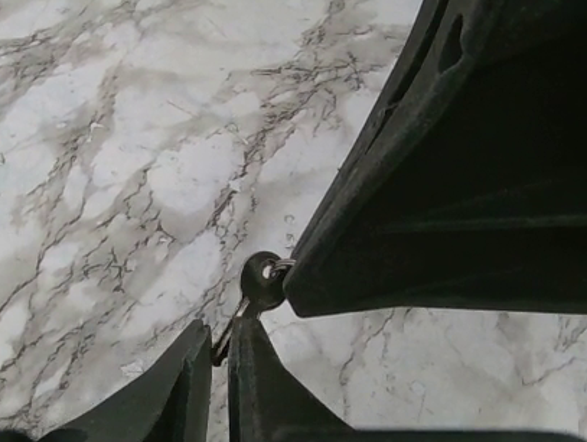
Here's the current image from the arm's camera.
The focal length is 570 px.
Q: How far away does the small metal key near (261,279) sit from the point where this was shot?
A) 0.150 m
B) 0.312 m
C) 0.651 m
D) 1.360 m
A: A
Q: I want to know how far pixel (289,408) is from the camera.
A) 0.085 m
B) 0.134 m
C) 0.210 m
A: A
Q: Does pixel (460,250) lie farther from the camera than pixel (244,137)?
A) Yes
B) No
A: B
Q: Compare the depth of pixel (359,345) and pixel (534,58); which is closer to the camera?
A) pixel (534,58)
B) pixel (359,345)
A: A
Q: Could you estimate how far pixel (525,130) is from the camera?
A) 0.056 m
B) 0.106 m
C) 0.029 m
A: B
